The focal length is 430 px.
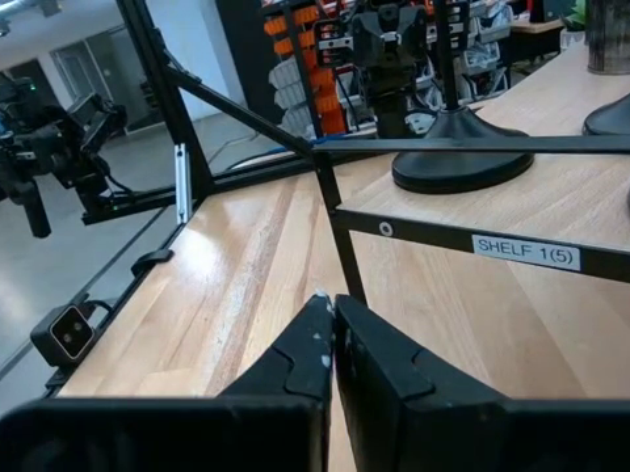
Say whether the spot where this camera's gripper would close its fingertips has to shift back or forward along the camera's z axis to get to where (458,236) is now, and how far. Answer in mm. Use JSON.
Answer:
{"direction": "forward", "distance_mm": 63}

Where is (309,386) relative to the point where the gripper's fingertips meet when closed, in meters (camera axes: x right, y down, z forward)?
(-0.004, 0.003, -0.048)

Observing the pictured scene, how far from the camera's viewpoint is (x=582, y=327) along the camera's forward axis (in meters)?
0.298

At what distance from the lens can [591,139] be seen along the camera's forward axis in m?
0.126

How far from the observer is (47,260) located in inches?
133.64

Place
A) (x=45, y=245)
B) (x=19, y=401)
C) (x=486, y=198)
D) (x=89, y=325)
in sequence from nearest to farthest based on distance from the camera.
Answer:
(x=486, y=198)
(x=89, y=325)
(x=19, y=401)
(x=45, y=245)

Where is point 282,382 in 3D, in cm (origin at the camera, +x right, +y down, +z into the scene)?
(-0.5, 2.1, 6.2)

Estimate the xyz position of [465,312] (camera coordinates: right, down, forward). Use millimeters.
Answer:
(117, 60, 340)

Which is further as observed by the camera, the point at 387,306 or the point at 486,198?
the point at 387,306

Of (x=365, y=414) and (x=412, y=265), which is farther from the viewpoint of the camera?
(x=412, y=265)

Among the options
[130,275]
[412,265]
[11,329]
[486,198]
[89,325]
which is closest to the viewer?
[486,198]

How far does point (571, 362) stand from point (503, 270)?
110mm

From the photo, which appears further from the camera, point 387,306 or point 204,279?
point 204,279

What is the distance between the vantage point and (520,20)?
2.327 metres

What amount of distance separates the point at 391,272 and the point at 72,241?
3.951 m

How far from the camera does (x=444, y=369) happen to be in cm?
6.7

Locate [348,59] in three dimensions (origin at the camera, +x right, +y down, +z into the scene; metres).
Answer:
(0.042, -0.228, 0.553)

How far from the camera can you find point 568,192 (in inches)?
6.73

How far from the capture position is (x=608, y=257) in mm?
136

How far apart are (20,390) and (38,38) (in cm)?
393.8

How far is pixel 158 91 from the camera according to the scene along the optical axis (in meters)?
0.708

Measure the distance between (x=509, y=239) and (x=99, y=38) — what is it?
526.4 cm

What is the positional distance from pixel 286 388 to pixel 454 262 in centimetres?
36.9

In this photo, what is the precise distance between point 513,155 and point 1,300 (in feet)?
11.895

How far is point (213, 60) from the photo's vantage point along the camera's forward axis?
14.161ft

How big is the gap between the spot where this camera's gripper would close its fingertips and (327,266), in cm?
34.9

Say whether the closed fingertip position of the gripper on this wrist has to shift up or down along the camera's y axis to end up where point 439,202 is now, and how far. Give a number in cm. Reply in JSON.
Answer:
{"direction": "up", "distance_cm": 3.4}
